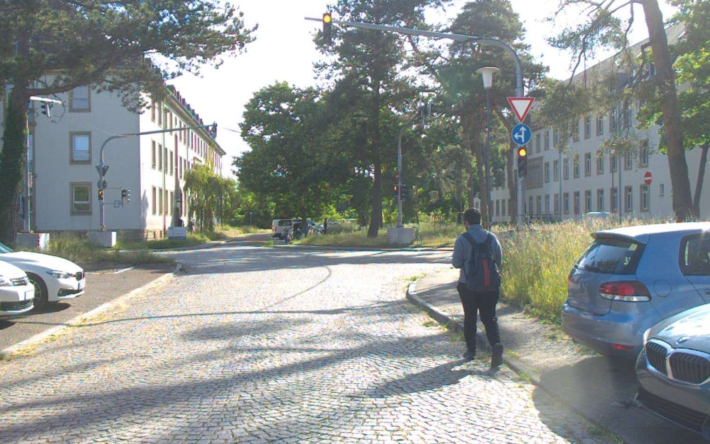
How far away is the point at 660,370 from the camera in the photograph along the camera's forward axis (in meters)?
5.38

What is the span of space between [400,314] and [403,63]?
3402cm

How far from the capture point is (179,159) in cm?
7305

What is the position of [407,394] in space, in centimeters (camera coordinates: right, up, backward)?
(48, -150, -688)

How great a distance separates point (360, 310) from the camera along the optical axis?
539 inches

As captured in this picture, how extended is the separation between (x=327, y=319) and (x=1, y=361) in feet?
16.1

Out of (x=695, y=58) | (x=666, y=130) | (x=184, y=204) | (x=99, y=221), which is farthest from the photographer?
(x=184, y=204)

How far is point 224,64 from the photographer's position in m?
31.6

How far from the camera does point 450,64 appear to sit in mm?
45610

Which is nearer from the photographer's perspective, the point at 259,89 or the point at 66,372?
the point at 66,372

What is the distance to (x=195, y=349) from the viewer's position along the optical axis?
9478 mm

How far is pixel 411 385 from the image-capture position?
23.7 ft

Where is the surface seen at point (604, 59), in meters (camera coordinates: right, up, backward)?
(9.17, 5.68, -27.68)

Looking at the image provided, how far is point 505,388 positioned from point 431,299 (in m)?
7.49

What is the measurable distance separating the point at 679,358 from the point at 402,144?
139 ft

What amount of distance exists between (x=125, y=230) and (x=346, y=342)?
1847 inches

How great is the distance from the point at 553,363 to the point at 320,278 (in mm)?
12594

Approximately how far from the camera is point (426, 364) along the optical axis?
8.42 m

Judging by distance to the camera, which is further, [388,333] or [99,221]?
[99,221]

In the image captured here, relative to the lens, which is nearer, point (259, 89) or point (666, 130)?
point (666, 130)

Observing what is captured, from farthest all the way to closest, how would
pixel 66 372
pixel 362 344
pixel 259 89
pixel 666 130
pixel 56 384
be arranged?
pixel 259 89 > pixel 666 130 > pixel 362 344 > pixel 66 372 > pixel 56 384

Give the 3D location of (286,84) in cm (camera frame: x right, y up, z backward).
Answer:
(-591, 1125, -6441)

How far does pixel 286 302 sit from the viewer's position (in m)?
14.7
